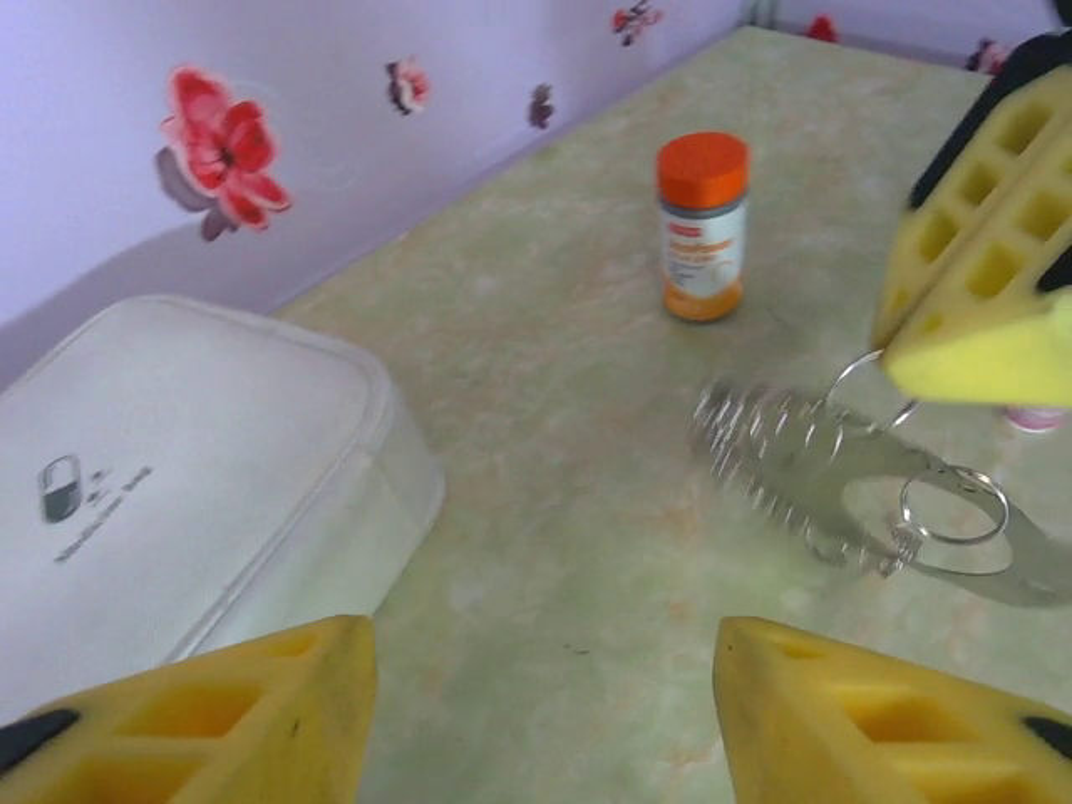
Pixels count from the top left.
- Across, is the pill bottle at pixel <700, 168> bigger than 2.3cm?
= yes
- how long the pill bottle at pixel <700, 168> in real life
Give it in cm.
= 11.5
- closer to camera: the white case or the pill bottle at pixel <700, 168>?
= white case
